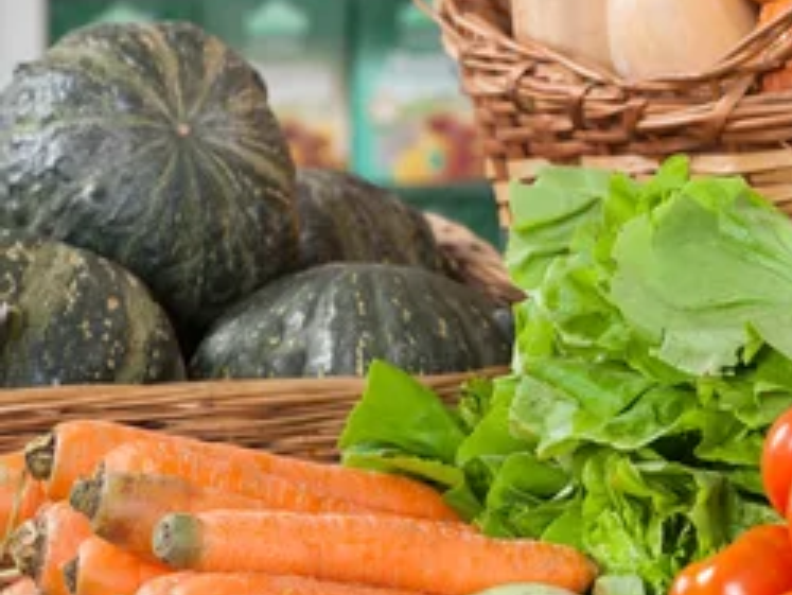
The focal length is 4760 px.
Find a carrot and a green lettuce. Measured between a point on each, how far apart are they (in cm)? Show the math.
Carrot: at (367, 552), depth ≈ 214.9 cm
Green lettuce: at (647, 370), depth ≈ 213.4 cm
Gap across the image ≈ 15.0 cm
Depth gap = 214.9 - 213.4 = 1.5 cm
Total distance = sqrt(gap across the image^2 + depth gap^2) = sqrt(15.0^2 + 1.5^2) = 15.1 cm
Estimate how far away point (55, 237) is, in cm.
265.2
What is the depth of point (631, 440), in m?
2.133
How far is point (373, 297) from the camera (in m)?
2.606
